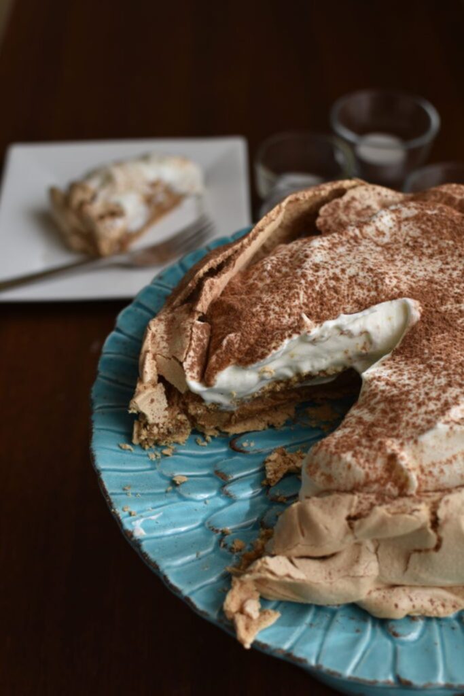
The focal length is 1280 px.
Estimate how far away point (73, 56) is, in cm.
95.5
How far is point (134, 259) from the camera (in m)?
0.765
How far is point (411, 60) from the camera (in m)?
0.930
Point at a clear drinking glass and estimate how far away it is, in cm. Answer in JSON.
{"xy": [386, 133], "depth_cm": 86.6}
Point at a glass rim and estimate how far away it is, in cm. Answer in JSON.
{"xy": [390, 93], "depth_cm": 85.2}
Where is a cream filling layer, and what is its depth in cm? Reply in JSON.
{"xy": [318, 351], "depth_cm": 57.0}
